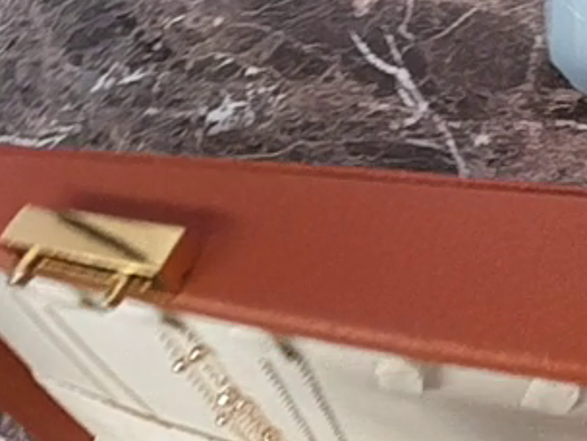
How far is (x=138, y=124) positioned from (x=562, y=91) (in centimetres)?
26.6

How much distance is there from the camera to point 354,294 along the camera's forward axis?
8.2 cm

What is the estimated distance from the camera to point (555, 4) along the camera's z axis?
0.299 m

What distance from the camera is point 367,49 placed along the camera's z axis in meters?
0.390

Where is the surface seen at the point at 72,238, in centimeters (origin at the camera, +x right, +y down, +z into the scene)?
(-3.3, 0.3, 9.6)

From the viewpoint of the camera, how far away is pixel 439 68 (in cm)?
36.6

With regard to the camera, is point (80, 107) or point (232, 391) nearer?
point (232, 391)

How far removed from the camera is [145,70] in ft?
1.473

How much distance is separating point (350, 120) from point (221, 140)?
8.1 cm

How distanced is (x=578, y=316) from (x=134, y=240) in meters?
0.060

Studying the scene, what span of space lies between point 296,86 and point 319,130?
39 mm

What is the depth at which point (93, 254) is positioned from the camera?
0.092m

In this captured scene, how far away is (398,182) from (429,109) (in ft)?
0.911

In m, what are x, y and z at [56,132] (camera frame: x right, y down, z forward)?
(-0.170, -0.063, 0.454)

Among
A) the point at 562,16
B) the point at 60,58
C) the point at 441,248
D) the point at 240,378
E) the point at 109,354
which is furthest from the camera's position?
the point at 60,58

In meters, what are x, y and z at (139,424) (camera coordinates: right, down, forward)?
(-0.051, 0.070, 0.216)

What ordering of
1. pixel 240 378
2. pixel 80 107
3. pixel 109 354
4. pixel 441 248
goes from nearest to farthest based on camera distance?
pixel 441 248 < pixel 240 378 < pixel 109 354 < pixel 80 107

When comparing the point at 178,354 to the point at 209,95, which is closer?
the point at 178,354

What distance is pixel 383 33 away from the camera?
391 mm

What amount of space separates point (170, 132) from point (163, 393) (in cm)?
25.7

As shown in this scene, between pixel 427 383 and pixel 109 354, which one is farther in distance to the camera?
pixel 109 354

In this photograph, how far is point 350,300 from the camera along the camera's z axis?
0.082 meters

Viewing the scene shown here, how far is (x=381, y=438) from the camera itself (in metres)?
0.149
